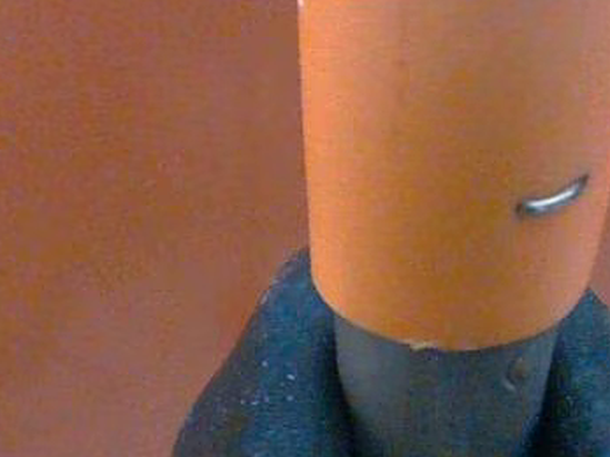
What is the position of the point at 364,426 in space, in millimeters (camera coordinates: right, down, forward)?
(6, 18, 66)

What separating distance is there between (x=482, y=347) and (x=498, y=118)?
1.9cm

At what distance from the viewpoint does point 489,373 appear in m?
0.058

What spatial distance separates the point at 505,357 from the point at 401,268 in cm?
1.2

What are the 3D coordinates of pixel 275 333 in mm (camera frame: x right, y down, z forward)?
(-3, 10, 71)

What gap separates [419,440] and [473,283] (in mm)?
18

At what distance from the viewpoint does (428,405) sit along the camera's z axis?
6.0 centimetres

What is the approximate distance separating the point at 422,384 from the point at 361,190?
17 millimetres

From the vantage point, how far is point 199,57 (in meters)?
0.476

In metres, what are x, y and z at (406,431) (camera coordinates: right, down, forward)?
(0.009, 0.018, 0.063)

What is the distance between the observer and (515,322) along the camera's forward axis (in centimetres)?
5.5

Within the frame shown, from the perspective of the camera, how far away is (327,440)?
0.207 feet

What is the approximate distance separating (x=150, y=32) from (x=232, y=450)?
0.436 meters

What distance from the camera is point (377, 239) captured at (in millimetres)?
55

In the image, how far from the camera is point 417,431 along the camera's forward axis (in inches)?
2.46

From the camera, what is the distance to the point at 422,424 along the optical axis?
6.2 centimetres

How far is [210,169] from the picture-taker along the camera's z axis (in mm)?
525
